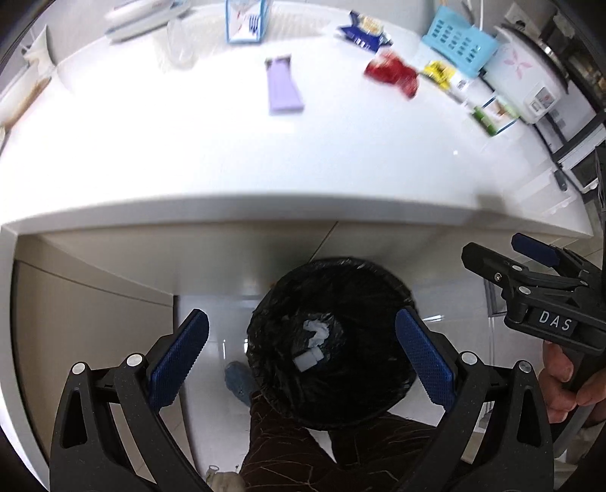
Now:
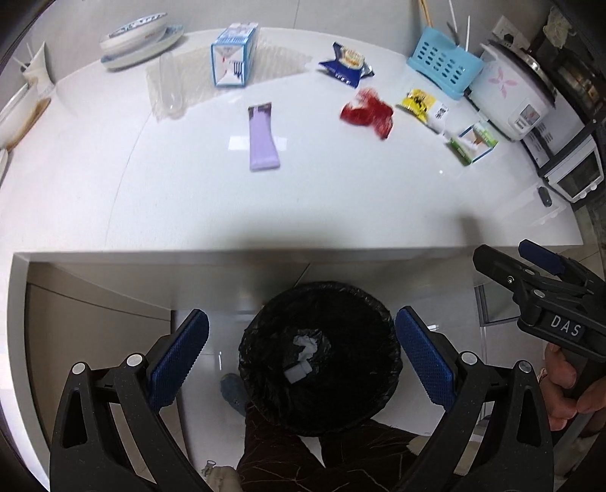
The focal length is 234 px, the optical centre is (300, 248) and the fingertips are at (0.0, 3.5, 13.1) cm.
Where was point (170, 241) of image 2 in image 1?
[175, 188]
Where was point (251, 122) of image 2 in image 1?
[269, 71]
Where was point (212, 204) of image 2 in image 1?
[226, 146]
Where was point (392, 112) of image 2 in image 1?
[416, 74]
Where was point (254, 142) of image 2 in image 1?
[273, 88]
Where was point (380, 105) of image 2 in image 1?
[404, 67]
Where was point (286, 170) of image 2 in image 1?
[310, 114]
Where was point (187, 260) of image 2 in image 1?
[195, 216]
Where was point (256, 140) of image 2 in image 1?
[276, 86]
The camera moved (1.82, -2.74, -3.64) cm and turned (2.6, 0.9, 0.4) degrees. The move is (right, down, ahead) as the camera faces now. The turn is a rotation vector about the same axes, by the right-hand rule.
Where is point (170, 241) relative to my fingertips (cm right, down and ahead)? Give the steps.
Match in image 1: (175, 188)
Lens distortion: too large to triangulate
Estimated depth ≈ 16.5 cm
Right of the camera ≈ -10.4 cm
Down from the camera ≈ -0.6 cm
From the fingertips = (right, down, depth) − fingertips = (-10.4, -0.6, 16.5) − (0.0, 3.5, 13.1) = (-10.4, -4.1, 3.4) cm
Would the fingertips close on that exact spot? no
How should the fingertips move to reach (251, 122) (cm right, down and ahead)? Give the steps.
Match in image 1: (269, 71)
Lens distortion: too large to triangulate
Estimated depth ≈ 21.9 cm
Right of the camera ≈ -5.3 cm
Down from the camera ≈ -13.5 cm
From the fingertips = (right, down, depth) − fingertips = (-5.3, -13.5, 21.9) − (0.0, 3.5, 13.1) = (-5.3, -17.0, 8.8) cm
Would the fingertips close on that exact spot? no
